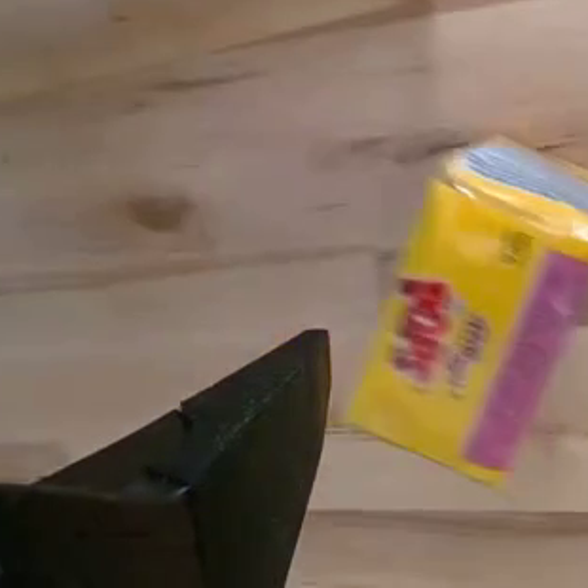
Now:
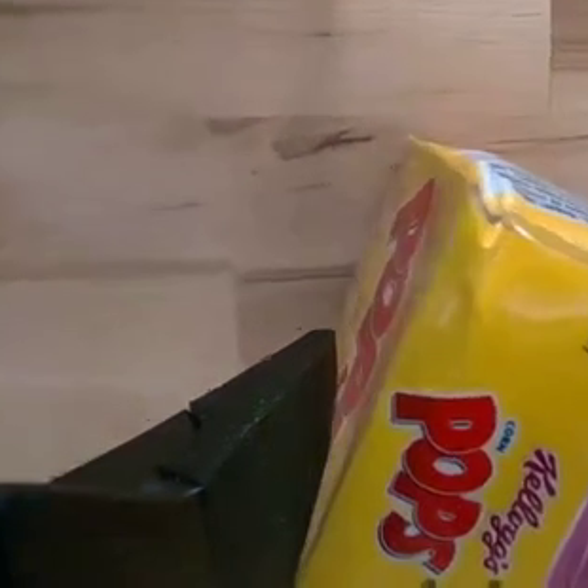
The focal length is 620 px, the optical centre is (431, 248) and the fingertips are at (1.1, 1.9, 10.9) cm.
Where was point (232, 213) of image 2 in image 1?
[368, 209]
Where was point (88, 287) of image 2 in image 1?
[275, 269]
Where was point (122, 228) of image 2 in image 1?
[294, 226]
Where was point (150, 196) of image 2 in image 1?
[311, 201]
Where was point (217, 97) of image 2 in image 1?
[349, 125]
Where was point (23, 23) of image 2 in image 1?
[220, 90]
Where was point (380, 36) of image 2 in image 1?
[464, 66]
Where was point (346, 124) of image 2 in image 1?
[445, 134]
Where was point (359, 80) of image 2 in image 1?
[451, 100]
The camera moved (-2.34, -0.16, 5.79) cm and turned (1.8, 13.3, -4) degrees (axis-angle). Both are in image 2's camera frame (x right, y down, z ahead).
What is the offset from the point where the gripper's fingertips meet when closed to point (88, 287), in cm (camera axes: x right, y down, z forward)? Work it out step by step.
Same point in image 1: (275, 269)
Lens distortion: small, but the parallax is too slight for a reliable depth
Depth ≈ 19.9 cm
Right of the camera = (x - centre x) × depth / focal length = (88 - 431) × 19.9 / 620 = -11.0 cm
Down from the camera = (y - centre y) × depth / focal length = (287 - 248) × 19.9 / 620 = 1.3 cm
From the fingertips = (right, down, depth) - fingertips = (-11.0, 1.3, 19.9) - (1.1, 1.9, 10.9) = (-12.1, -0.6, 9.0) cm
Would closing now pinch that exact spot? no
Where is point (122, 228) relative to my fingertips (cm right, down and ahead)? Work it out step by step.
Same point in image 1: (294, 226)
Lens distortion: small, but the parallax is too slight for a reliable depth
Depth ≈ 19.6 cm
Right of the camera = (x - centre x) × depth / focal length = (122 - 431) × 19.6 / 620 = -9.8 cm
Down from the camera = (y - centre y) × depth / focal length = (228 - 248) × 19.6 / 620 = -0.6 cm
From the fingertips = (right, down, depth) - fingertips = (-9.8, -0.6, 19.6) - (1.1, 1.9, 10.9) = (-10.9, -2.5, 8.7) cm
Would closing now pinch that exact spot? no
